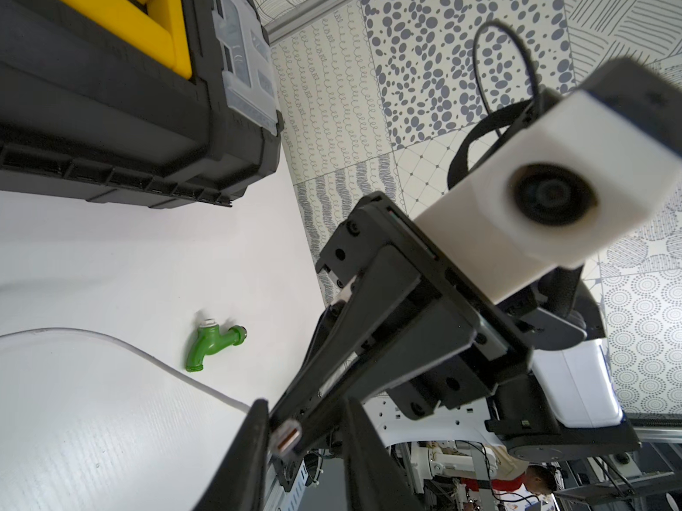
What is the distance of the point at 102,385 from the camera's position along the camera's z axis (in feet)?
0.813

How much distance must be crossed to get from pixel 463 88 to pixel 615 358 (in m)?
0.631

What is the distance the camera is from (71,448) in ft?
0.721

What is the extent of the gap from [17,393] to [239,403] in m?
0.257

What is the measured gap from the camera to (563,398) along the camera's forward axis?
13.75 inches

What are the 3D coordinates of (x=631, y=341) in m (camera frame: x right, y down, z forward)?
(0.599, 0.167, 0.692)

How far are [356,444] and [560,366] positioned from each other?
328mm

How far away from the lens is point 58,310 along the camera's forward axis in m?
0.224

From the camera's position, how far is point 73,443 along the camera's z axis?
0.222m

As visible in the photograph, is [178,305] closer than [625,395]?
Yes

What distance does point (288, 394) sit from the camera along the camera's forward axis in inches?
4.30

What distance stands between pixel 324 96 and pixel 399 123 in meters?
0.189

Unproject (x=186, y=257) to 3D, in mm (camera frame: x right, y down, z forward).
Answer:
(-205, 2, 365)

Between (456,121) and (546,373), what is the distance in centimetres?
49.9

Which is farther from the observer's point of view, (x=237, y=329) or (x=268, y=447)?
(x=237, y=329)

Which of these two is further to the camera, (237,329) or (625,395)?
(625,395)

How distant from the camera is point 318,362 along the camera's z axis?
0.114 metres

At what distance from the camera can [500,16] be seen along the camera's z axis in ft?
1.932

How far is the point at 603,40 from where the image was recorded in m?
0.565

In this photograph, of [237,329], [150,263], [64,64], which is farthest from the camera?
[237,329]

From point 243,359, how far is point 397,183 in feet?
1.629

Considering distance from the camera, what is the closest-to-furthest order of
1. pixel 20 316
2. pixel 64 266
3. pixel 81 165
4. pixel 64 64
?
pixel 64 64 < pixel 81 165 < pixel 20 316 < pixel 64 266

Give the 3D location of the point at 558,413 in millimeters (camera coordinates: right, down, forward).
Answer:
(243, 168, 368)
